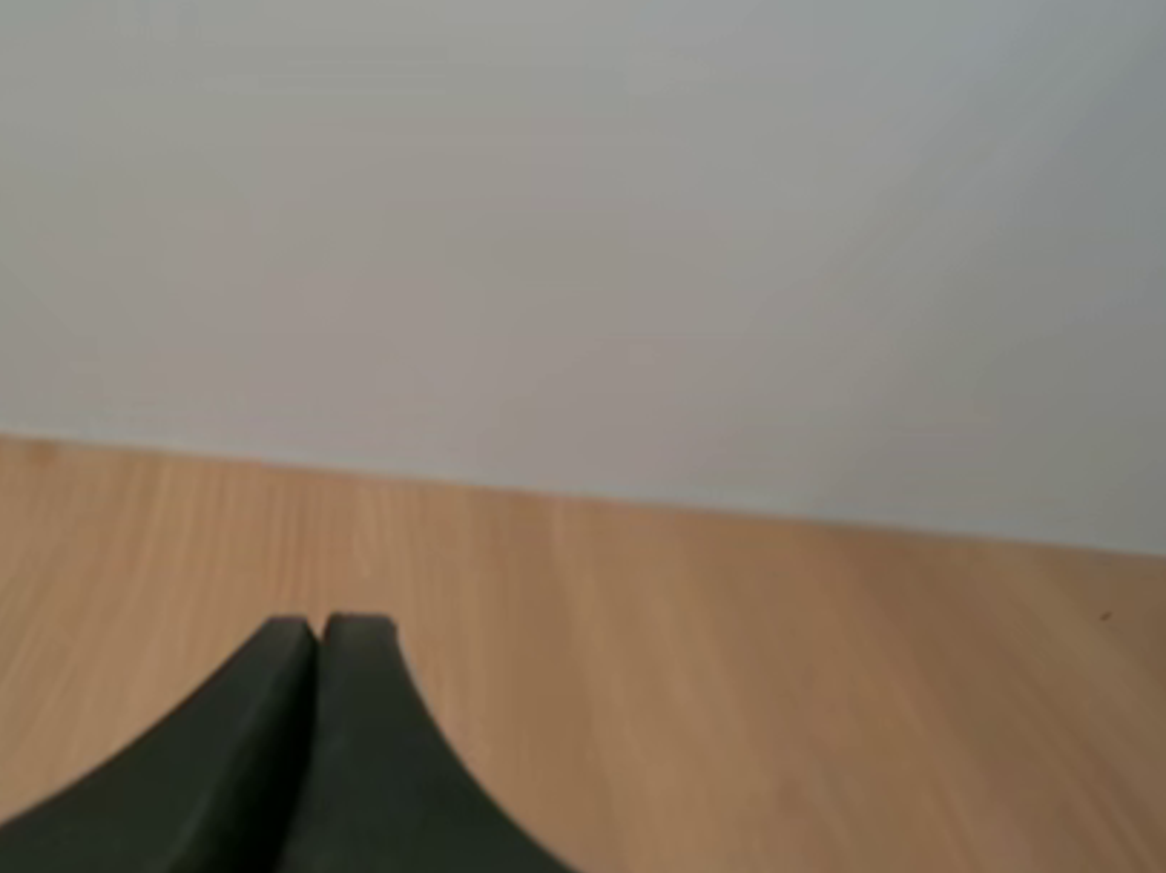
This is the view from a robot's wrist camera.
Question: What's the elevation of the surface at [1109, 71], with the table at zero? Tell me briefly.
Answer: Measured up from the table, the surface at [1109, 71] is at 24.9cm.

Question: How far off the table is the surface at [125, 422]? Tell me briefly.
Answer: Measured up from the table, the surface at [125, 422] is at 4.3cm.

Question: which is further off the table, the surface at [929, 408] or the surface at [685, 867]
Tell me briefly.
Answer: Of the surface at [929, 408] and the surface at [685, 867], the surface at [929, 408] is higher.

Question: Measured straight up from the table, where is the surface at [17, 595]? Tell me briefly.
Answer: The surface at [17, 595] is 0.0cm above the table.

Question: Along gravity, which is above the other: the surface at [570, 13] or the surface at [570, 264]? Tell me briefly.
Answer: The one that's higher is the surface at [570, 13].

